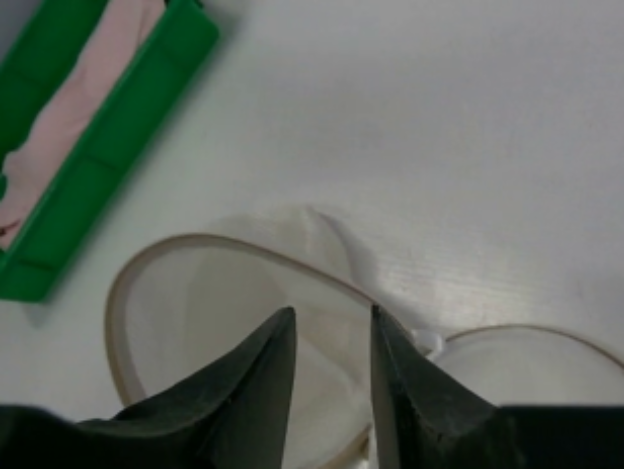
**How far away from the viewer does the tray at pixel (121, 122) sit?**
about 48.8 centimeters

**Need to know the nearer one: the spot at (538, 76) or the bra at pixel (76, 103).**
the spot at (538, 76)

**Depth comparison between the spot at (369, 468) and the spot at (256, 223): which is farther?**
the spot at (256, 223)

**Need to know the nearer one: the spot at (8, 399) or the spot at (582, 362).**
the spot at (582, 362)

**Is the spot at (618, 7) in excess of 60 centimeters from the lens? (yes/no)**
no

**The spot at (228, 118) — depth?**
about 47.0 centimeters

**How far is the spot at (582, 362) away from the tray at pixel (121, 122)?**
about 43.3 centimeters

